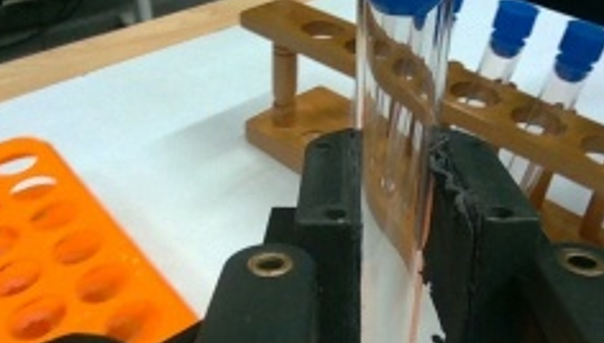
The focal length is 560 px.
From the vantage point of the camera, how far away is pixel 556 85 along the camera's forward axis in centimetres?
21.0

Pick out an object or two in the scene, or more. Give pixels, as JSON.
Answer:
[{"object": "clear glass test tube", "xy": [400, 172]}]

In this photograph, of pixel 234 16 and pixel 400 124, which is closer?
pixel 400 124

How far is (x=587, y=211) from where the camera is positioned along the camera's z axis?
26.3 cm

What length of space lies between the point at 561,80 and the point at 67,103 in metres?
0.314

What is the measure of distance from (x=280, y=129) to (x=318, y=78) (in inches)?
3.77

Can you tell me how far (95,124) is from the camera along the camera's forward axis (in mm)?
366

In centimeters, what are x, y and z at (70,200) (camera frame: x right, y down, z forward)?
(-9.4, 1.2, 23.4)

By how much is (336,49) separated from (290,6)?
5.8 cm

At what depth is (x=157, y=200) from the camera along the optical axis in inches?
12.11

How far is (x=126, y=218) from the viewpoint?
0.974 ft

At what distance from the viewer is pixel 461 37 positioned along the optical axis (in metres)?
0.481

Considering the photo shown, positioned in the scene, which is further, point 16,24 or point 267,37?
point 16,24

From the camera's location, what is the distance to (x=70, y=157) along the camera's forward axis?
1.110ft

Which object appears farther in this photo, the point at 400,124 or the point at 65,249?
the point at 65,249

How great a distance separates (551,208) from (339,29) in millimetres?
146

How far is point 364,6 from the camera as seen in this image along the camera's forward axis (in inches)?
2.82

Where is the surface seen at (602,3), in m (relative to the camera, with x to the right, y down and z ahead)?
(0.552, -0.307, 0.973)
